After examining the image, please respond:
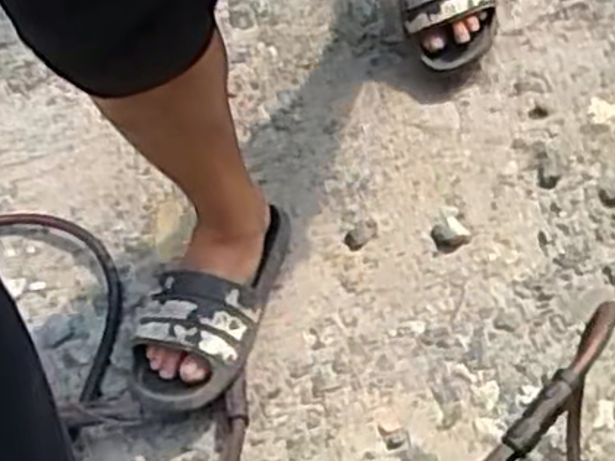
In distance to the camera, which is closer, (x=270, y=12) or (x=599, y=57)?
(x=599, y=57)

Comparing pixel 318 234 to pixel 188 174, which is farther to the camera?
pixel 318 234

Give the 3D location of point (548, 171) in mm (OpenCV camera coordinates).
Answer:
(265, -64, 1054)

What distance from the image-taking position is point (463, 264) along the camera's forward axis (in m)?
1.014

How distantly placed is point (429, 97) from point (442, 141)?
0.234 feet

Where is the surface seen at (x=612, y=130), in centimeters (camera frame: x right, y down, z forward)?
(34.2, -11.2, 106.9)

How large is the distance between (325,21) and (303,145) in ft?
0.656

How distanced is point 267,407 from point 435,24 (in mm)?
490

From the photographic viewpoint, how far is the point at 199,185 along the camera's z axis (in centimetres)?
93.6

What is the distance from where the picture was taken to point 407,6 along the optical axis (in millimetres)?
1130

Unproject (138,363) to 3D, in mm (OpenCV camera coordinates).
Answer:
(-164, 130, 972)

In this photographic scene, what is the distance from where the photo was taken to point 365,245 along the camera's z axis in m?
1.047

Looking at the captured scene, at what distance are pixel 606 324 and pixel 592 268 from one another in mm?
261

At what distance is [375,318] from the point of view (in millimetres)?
994

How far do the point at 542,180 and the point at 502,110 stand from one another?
0.368 feet

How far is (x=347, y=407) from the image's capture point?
3.086ft

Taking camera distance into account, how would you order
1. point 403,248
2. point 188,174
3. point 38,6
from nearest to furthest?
point 38,6
point 188,174
point 403,248

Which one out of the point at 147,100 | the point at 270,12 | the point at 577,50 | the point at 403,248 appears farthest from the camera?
the point at 270,12

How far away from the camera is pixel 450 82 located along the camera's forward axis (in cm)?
116.6

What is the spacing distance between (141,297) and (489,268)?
1.218 feet

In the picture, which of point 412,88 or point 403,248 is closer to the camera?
point 403,248

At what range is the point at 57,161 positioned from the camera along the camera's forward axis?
3.896ft

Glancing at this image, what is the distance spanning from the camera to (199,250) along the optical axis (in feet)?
3.195
